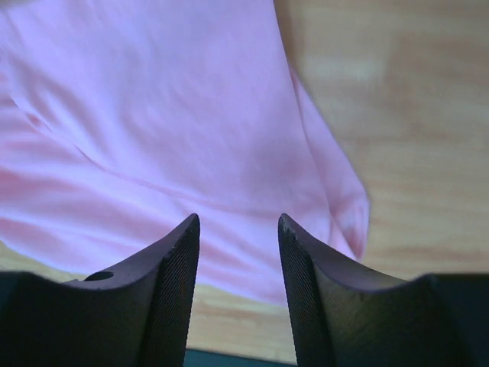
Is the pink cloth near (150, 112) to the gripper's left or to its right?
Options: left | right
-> left
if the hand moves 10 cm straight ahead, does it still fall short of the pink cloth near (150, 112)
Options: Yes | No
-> No
